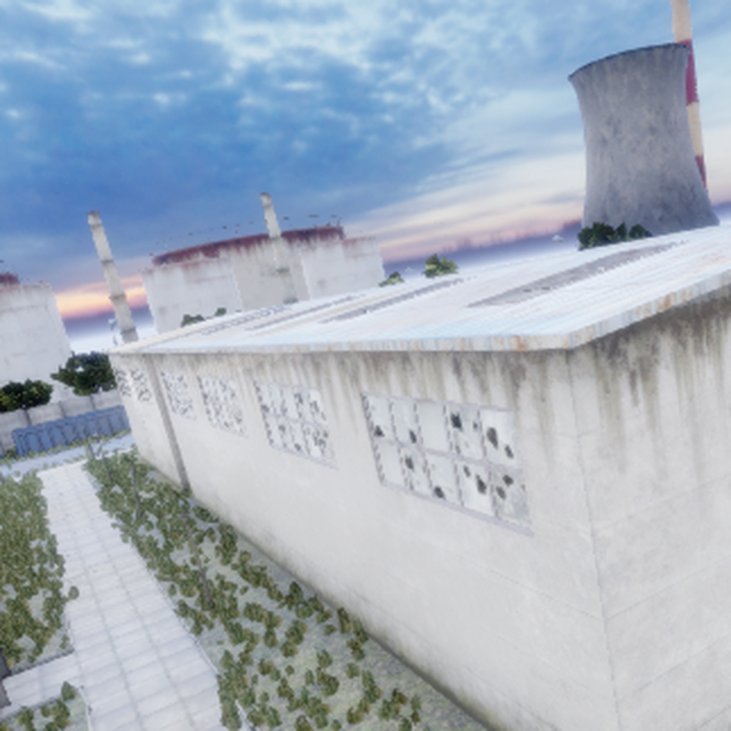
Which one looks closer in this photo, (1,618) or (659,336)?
(659,336)

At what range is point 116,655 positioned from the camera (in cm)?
2199

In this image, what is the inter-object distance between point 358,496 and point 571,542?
315 inches

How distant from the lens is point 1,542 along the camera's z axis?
3923cm

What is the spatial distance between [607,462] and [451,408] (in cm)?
3128

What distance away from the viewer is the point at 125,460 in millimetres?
55486

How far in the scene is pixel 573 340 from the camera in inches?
332

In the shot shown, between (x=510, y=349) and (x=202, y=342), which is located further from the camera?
(x=202, y=342)

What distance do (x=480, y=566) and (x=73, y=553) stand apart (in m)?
27.1

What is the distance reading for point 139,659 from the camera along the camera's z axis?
2129 cm

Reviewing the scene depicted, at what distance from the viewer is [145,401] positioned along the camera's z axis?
150 feet

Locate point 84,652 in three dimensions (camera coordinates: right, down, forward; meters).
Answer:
(-8.42, 8.90, 22.73)

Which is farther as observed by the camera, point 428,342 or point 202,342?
point 202,342

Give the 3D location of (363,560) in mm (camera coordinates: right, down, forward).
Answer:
(1, 4953, 18003)

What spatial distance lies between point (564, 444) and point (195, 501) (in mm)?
31221

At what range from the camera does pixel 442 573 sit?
45.8 feet

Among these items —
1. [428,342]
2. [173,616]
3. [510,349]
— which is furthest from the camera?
[173,616]

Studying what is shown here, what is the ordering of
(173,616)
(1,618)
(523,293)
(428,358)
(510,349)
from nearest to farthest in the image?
1. (510,349)
2. (428,358)
3. (523,293)
4. (173,616)
5. (1,618)

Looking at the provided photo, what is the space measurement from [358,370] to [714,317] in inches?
290

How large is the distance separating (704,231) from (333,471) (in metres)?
10.3

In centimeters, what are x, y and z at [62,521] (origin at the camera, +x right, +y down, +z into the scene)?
(-1599, 872, 4140)

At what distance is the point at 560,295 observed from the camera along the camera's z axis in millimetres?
12047

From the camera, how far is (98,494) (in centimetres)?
4424
